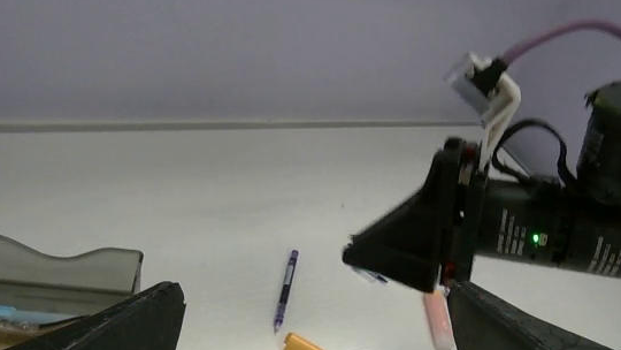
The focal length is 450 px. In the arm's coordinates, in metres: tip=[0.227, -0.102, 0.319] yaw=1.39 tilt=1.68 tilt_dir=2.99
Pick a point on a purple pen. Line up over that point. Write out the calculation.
Purple pen: at (294, 255)
Going straight down, the gripper lands: below the picture
Error right in the picture ≈ 0.042 m
Error up in the picture ≈ 0.298 m
Picture right, in the arm's axes = (cos(yaw), sin(yaw)) = (cos(1.39), sin(1.39)) = (0.180, 0.984)
Picture up, in the arm's axes = (-sin(yaw), cos(yaw)) = (-0.984, 0.180)
Move = error right × picture right + error up × picture up = 0.042 × (0.180, 0.984) + 0.298 × (-0.984, 0.180) = (-0.286, 0.095) m
Target = tip + move = (0.227, -0.102) + (-0.286, 0.095) = (-0.059, -0.007) m
Distance to move = √((-0.286)² + 0.095²) = 0.301 m
Lined up to begin with (within 0.02 m)? 0.301 ≥ 0.02, so no
